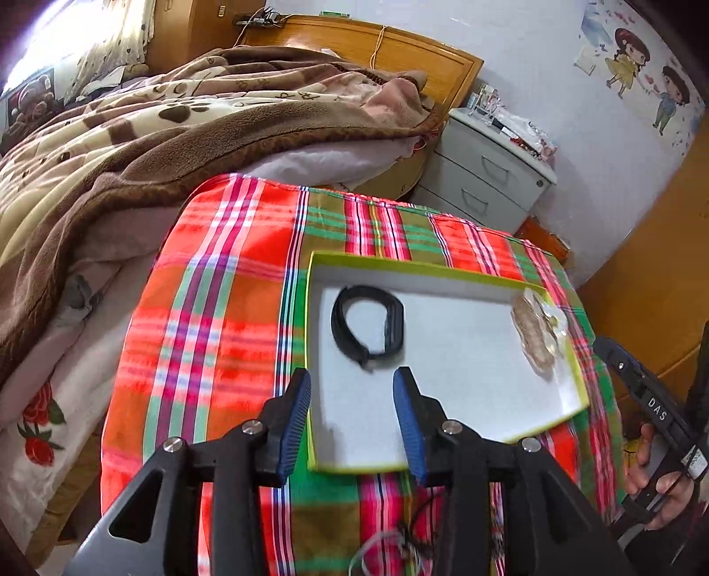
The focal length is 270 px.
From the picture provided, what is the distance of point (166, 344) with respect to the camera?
0.159 meters

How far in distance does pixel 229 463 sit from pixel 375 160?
1.981 ft

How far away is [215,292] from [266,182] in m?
0.151

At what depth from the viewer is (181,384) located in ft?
0.487

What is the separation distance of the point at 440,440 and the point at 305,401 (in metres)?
0.059

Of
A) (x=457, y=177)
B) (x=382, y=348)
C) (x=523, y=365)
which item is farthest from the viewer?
(x=457, y=177)

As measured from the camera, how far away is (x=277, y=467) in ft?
0.213

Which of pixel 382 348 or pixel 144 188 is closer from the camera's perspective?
pixel 382 348

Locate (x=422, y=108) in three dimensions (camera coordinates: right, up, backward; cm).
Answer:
(22.7, 61.6, -67.4)

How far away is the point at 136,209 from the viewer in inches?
9.51

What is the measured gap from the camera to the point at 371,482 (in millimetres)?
147

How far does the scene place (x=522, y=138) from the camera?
68.5 cm

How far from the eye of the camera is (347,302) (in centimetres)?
22.0

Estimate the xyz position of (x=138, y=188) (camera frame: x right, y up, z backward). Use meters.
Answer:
(-0.258, 0.142, -0.234)

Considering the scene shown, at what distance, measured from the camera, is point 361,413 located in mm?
172

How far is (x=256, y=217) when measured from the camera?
24.4 centimetres

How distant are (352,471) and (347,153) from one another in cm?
51.1

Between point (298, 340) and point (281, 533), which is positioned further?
point (298, 340)

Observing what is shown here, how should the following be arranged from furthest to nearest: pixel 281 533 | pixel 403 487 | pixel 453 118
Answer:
pixel 453 118 → pixel 403 487 → pixel 281 533

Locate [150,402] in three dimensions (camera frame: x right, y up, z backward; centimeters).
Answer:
(-13.0, -6.3, -13.4)

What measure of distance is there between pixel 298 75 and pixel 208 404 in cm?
101.2

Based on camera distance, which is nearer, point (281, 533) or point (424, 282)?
point (281, 533)

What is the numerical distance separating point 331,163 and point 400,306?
0.361m
